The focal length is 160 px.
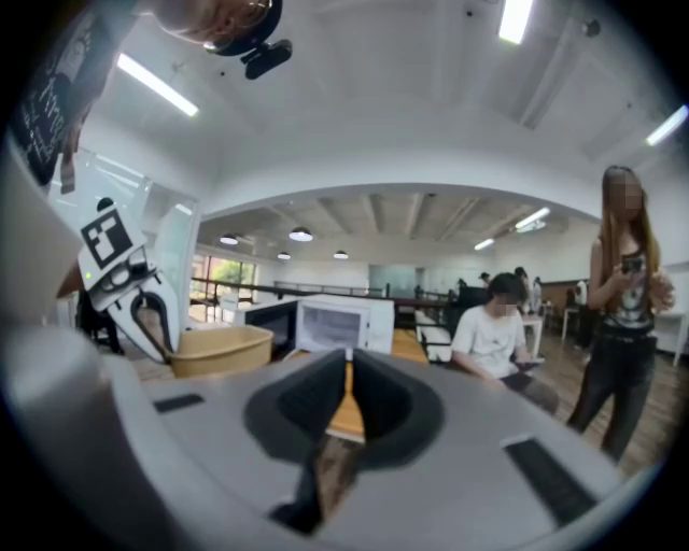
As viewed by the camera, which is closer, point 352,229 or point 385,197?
point 385,197

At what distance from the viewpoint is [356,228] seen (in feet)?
20.464

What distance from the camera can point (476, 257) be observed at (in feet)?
16.109

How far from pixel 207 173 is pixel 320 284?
201.90 inches

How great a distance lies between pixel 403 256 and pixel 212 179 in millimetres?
5986

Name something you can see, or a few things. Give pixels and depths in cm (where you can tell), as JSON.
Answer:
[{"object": "microwave", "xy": [339, 320], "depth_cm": 78.6}, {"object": "container", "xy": [221, 350]}]

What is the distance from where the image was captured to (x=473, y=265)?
4925 millimetres

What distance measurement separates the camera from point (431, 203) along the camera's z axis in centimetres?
403.2

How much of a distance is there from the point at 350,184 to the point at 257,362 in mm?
1779

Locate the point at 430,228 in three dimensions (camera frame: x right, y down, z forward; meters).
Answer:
(2.953, -1.524, 5.340)

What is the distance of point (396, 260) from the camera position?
5.915 m

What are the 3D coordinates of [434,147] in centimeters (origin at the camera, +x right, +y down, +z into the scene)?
(97.4, -138.3, 143.2)

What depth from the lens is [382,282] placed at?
19.627 ft

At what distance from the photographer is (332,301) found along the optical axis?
71.2cm

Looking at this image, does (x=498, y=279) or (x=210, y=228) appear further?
(x=210, y=228)

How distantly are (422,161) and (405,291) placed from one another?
485.3 centimetres

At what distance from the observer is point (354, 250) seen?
634.1cm

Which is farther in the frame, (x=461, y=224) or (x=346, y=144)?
(x=461, y=224)
